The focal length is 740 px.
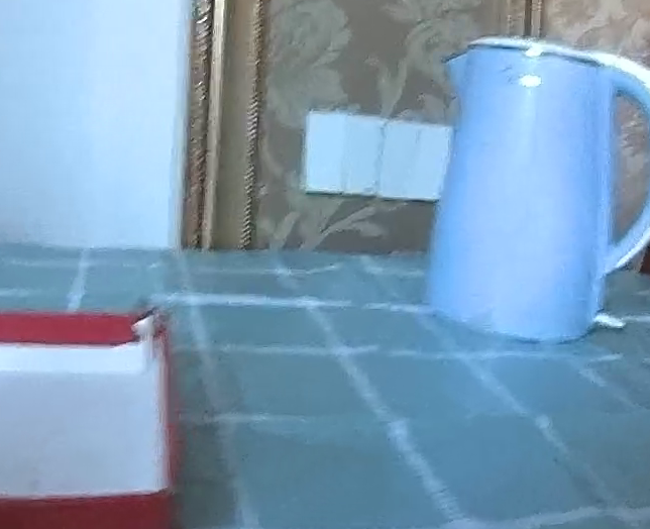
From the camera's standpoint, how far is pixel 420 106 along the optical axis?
85.8 cm

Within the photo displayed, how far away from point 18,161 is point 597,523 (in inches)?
29.31

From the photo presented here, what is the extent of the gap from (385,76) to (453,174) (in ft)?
0.860

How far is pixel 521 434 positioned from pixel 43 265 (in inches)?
16.92

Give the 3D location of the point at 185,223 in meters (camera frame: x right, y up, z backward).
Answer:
(-0.150, 0.045, -0.804)

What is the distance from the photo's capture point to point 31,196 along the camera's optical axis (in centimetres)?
84.1

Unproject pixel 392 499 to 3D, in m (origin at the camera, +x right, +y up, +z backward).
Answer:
(0.031, -0.101, -0.318)

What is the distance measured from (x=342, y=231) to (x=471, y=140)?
0.288m

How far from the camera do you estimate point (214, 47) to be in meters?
0.769

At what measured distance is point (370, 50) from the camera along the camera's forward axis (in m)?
0.829

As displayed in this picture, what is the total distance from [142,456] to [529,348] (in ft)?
1.099

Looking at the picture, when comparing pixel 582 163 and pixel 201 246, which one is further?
pixel 201 246

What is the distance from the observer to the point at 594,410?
44.9 cm

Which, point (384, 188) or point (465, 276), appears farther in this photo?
point (384, 188)

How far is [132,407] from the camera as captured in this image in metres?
0.364

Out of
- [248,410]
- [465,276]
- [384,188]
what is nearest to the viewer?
[248,410]

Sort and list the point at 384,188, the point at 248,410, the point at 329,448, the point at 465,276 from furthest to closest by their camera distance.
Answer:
the point at 384,188 → the point at 465,276 → the point at 248,410 → the point at 329,448

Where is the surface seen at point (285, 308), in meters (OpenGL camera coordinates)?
(-0.030, -0.033, -0.573)

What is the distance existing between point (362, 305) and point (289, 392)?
0.661ft

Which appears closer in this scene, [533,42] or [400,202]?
[533,42]

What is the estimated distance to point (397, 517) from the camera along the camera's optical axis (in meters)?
0.303

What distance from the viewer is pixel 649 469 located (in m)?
0.374

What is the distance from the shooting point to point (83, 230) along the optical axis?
86.7cm
